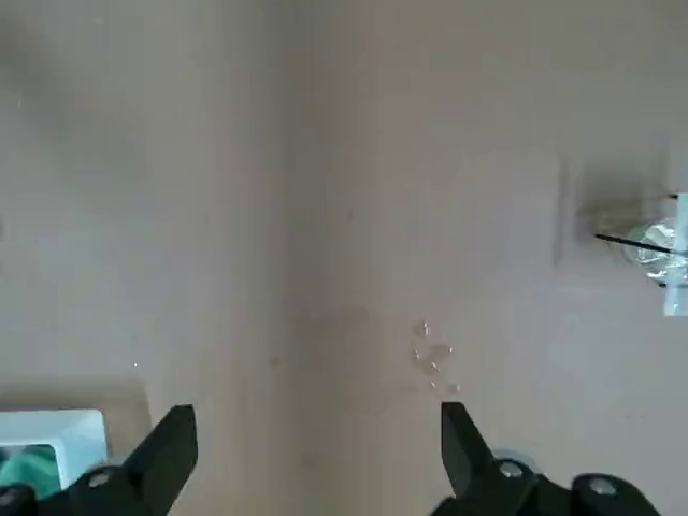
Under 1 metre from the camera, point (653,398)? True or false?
true
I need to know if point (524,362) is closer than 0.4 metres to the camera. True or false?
false
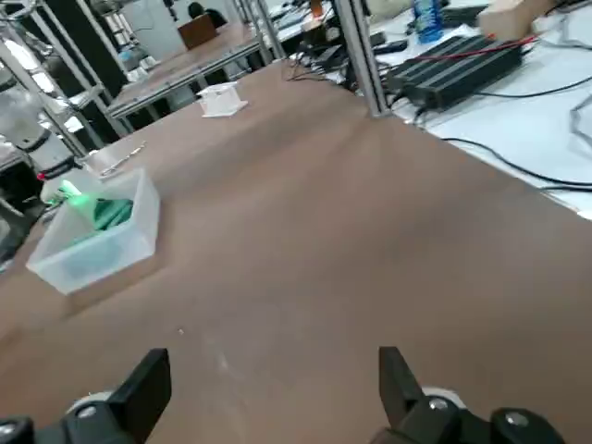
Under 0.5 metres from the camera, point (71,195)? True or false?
false
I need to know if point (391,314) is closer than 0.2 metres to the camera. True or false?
false
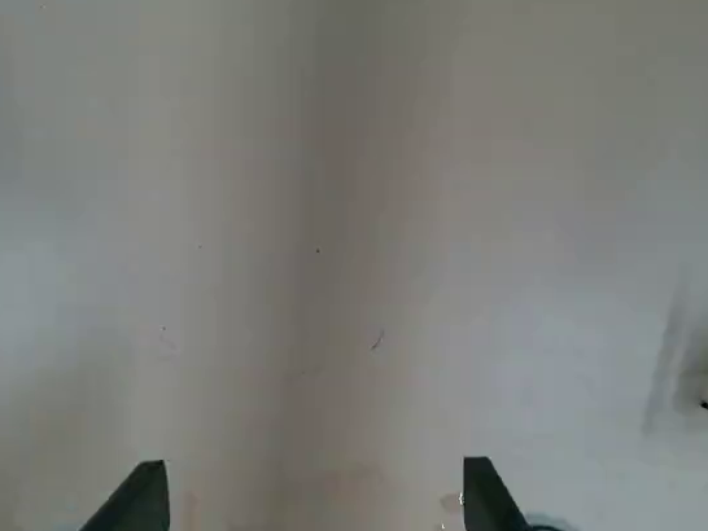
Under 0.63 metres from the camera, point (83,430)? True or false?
true
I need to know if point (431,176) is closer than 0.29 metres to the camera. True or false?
false
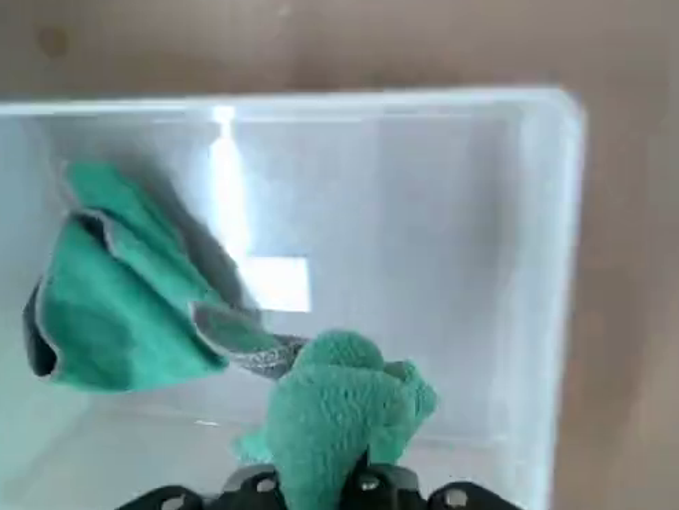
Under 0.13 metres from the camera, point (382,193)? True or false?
false
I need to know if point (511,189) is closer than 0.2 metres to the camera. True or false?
false
